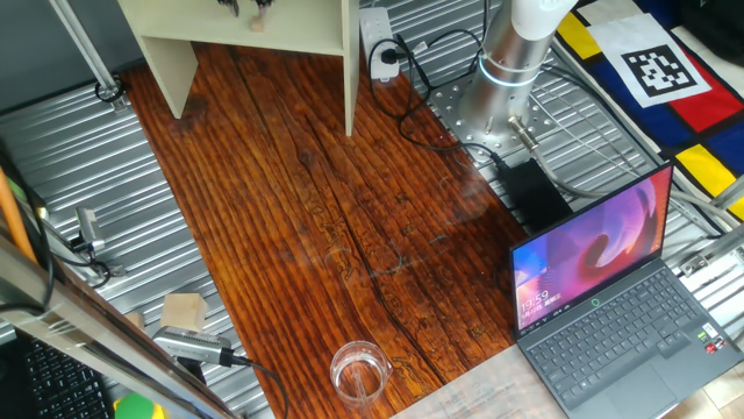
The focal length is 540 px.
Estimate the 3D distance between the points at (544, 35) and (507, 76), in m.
0.112
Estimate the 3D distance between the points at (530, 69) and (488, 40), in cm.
10.0
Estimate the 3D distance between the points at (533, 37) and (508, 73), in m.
0.098
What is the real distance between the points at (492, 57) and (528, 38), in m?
0.091
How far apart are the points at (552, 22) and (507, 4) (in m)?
0.086
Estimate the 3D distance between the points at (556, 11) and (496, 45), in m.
0.132
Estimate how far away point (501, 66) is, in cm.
104.5
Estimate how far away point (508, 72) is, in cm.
105.0
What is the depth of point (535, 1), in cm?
88.7
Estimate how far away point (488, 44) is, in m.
1.041
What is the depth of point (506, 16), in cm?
95.9
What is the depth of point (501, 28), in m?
0.984
